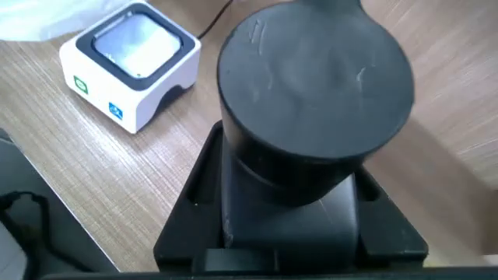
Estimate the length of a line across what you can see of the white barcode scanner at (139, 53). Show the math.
Real size ≈ 12.7 cm
Opposite edges: (86, 99), (176, 23)
Size in pixels = √((176 - 86)² + (99 - 23)²) = 118 px
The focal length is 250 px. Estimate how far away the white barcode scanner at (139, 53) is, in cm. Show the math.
Depth = focal length × real size / size in pixels = 250 × 12.7 / 118 = 26.9 cm
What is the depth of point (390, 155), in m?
0.377
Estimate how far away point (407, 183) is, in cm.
36.3
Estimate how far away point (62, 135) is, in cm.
24.6
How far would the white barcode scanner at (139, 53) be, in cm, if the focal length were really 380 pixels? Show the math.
Depth = focal length × real size / size in pixels = 380 × 12.7 / 118 = 40.9 cm
